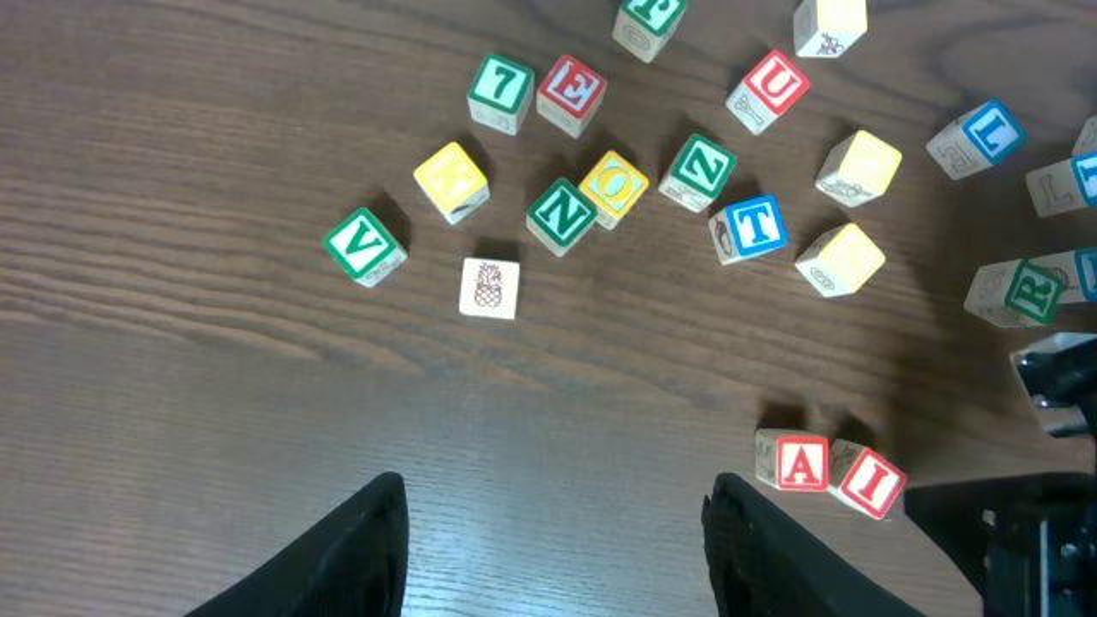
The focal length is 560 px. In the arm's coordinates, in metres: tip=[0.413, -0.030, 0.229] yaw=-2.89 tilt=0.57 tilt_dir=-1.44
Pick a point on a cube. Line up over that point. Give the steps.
Cube: pixel (859, 170)
Going straight down, the gripper lands at: (518, 409)
Gap right in the image ≈ 0.195 m
Gap up in the image ≈ 0.139 m
Image right, in the arm's axes = (cos(yaw), sin(yaw)) = (cos(-2.89), sin(-2.89)) = (-0.969, -0.249)
Image up, in the arm's axes = (-sin(yaw), cos(yaw)) = (0.249, -0.969)
Move = gap right * image right + gap up * image up = 0.195 * (-0.969, -0.249) + 0.139 * (0.249, -0.969) = (-0.154, -0.183) m
New position = tip + move = (0.413, -0.030) + (-0.154, -0.183) = (0.259, -0.213) m
Length of the move = sqrt((-0.154)^2 + (-0.183)^2) = 0.239 m
Lined up before moving (within 0.02 m)? 0.239 >= 0.02, so no
